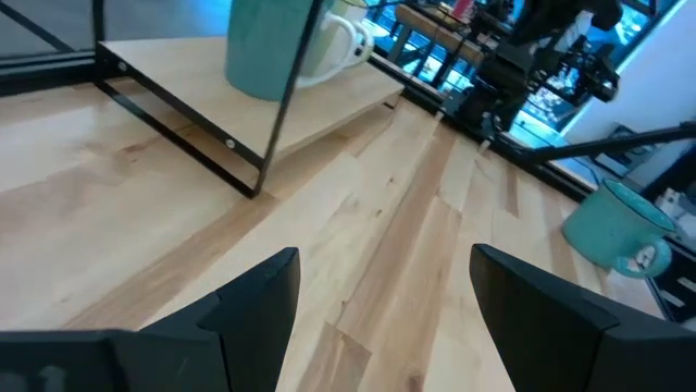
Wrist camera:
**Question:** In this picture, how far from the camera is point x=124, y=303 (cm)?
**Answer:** Close to 20.9 cm.

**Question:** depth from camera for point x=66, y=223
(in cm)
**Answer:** Roughly 22.8 cm.

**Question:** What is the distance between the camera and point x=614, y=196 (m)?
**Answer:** About 0.483 m.

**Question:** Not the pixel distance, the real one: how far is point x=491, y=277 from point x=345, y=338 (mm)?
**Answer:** Straight line: 186 mm.

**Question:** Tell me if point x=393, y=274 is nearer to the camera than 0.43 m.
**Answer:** yes

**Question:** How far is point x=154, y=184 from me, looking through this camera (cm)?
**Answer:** Estimated at 28.3 cm.

